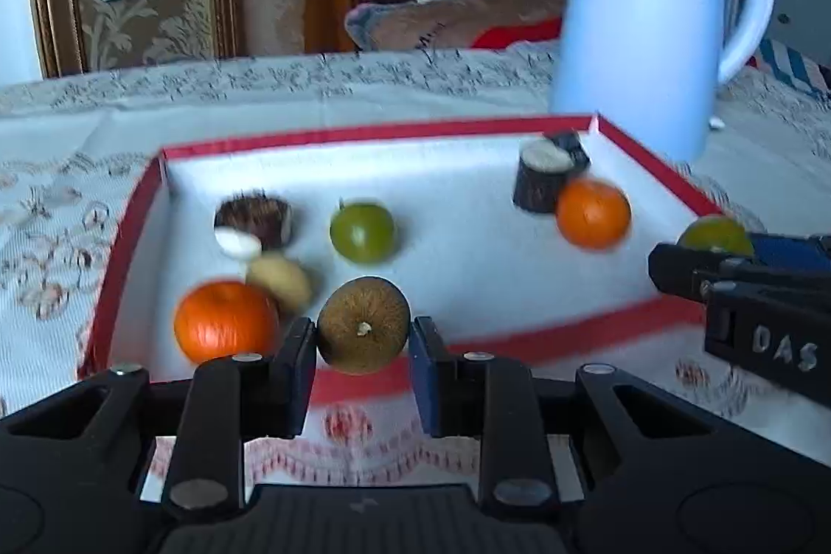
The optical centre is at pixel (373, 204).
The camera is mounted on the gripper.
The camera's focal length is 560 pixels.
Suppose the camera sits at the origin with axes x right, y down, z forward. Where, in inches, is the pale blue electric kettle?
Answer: (8.6, -4.2, 14.9)
